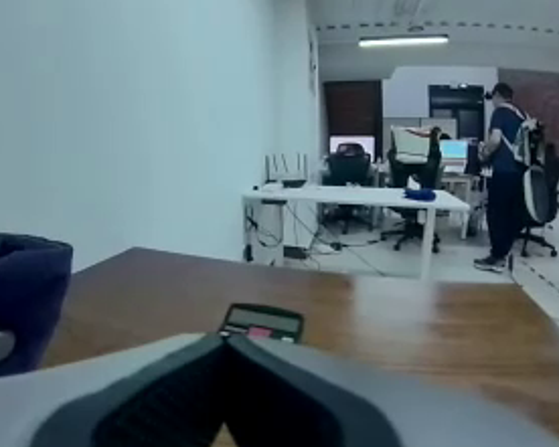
- What distance separates the surface at x=132, y=443 from the camera? A rough figure will do.
- That's 7 cm.
- Along the viewing direction, how far away is the surface at x=130, y=439? A rough figure will do.
- Somewhere near 7 cm.
- Work out how far the cloth near x=15, y=274 is from the camera's viewpoint. A rough figure will do.
- The depth is 15 cm.
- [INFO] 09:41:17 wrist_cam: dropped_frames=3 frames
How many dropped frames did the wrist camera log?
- The wrist camera logged 3 dropped frames.
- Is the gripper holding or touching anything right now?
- No, the gripper doesn't appear to be holding anything.
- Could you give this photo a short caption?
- A gripper reaches over a brown wooden table in an office where a person stands in the background.
- Estimate how far from the lens the surface at x=248, y=344 is. A rough figure will do.
- It's about 11 cm away.
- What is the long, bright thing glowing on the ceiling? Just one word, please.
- Light
